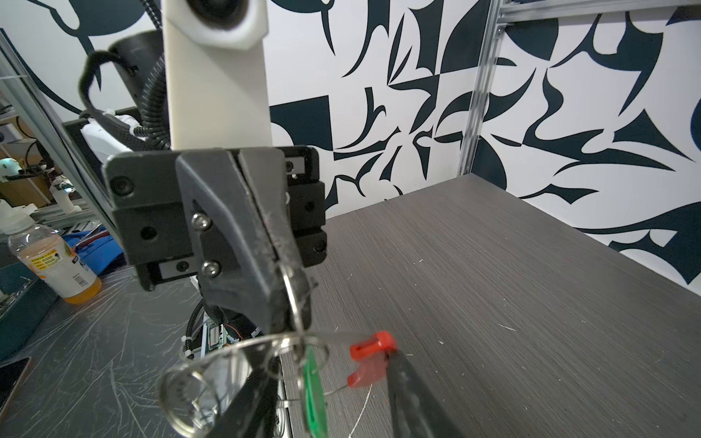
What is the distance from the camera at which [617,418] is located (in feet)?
1.023

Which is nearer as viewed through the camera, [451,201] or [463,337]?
[463,337]

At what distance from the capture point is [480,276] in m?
0.499

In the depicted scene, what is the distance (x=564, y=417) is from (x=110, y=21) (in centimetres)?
89.4

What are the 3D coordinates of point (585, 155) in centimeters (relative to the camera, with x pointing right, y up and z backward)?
(56.8, 14.2, -55.5)

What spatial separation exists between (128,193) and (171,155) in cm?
2.2

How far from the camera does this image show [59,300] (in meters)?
0.554

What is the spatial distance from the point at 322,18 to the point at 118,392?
2.463 ft

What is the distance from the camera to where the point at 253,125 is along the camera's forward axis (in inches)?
5.06

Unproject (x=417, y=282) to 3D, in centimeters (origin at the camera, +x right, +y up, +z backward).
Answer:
(17.0, -11.7, -50.4)

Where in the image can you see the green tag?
(315, 398)

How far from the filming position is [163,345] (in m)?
0.448

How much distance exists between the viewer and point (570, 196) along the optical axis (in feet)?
1.966

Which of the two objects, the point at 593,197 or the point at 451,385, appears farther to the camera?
the point at 593,197

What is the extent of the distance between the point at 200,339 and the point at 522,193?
873 millimetres

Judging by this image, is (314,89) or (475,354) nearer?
(475,354)

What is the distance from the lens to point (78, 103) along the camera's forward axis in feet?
1.512

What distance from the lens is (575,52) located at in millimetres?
528
